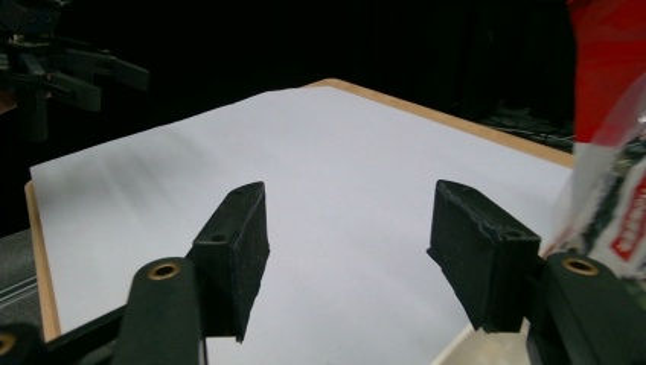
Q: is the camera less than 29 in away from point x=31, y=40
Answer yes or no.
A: yes
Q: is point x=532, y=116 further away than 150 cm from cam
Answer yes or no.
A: yes
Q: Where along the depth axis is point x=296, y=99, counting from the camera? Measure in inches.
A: 24.3 in
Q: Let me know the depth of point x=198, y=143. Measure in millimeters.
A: 494 mm
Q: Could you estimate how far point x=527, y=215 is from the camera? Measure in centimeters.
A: 33.2 cm
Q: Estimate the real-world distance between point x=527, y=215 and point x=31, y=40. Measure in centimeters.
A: 52.1 cm
